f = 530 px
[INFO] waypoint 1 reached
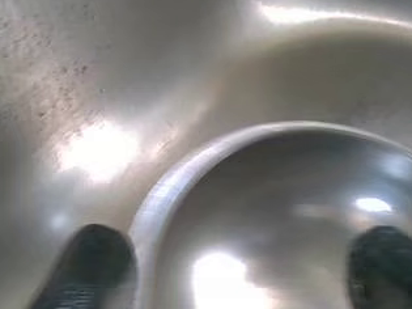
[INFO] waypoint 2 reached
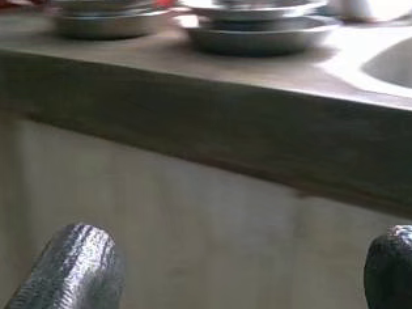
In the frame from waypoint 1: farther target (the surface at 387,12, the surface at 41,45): surface at 387,12
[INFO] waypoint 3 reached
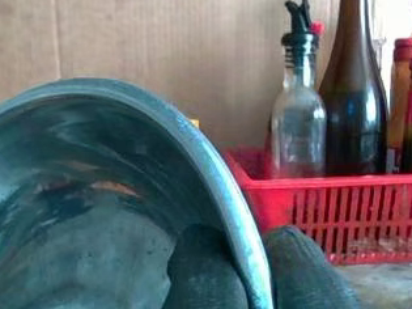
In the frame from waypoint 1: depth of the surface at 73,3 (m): 0.21
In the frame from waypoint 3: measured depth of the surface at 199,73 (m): 0.64
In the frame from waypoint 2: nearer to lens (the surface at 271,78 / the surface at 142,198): surface at 271,78
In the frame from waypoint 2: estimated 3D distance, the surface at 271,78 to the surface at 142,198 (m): 0.21
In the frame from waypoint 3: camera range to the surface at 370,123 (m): 0.48
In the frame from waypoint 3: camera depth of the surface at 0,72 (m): 0.63
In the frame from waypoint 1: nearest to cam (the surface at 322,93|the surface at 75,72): surface at 75,72
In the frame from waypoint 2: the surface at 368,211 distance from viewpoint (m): 0.44
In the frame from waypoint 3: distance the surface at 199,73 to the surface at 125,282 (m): 0.51
